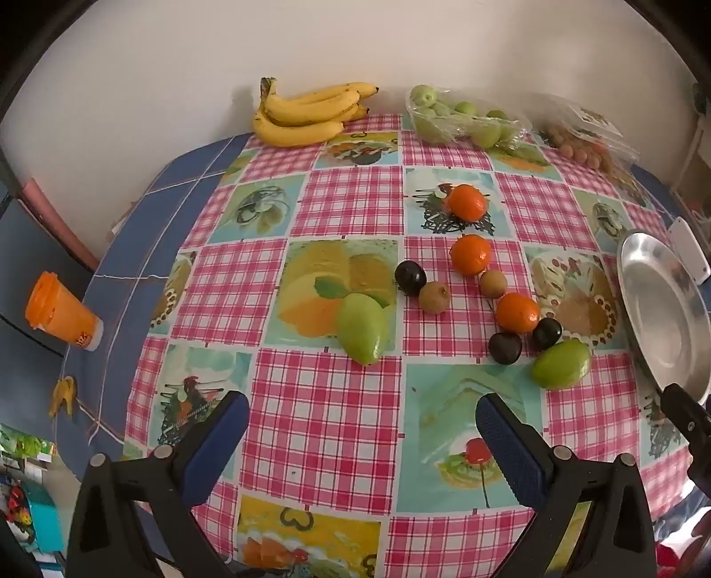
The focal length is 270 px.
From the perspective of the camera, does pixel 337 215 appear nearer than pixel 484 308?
No

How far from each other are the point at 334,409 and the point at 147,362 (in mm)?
224

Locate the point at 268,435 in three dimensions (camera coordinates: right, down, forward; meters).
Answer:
(-0.072, 0.096, 0.190)

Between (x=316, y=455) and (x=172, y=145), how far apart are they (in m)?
0.729

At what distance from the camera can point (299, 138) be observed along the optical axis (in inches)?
14.21

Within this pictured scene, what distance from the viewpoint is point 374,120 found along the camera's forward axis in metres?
0.397

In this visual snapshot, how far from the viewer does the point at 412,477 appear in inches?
6.49

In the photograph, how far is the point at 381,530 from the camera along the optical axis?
5.84 inches

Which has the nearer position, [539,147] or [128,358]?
[128,358]

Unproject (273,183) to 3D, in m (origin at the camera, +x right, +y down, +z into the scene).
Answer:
(-0.120, -0.178, 0.333)

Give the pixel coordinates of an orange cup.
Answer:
(60, 313)

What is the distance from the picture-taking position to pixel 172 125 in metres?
0.414

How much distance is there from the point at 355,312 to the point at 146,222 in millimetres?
457

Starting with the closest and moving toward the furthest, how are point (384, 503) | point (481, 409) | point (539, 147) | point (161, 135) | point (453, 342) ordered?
1. point (481, 409)
2. point (384, 503)
3. point (453, 342)
4. point (539, 147)
5. point (161, 135)

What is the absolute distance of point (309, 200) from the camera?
12.07 inches

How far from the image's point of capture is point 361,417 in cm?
19.1

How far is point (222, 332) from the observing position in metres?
0.238

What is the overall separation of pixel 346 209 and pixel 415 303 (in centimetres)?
13.9
